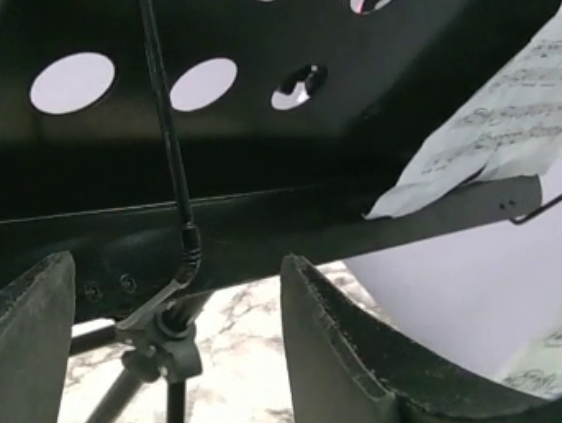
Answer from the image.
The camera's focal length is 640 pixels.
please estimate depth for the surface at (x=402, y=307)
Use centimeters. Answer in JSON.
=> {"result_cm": 99.1}
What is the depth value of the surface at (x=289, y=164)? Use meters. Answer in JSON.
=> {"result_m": 0.261}
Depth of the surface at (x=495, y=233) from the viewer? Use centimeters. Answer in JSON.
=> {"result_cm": 88.6}
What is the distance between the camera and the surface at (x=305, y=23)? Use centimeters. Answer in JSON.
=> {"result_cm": 18.6}
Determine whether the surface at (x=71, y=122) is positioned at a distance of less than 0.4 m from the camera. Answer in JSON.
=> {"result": true}
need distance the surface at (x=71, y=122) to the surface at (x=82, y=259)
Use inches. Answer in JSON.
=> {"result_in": 2.1}
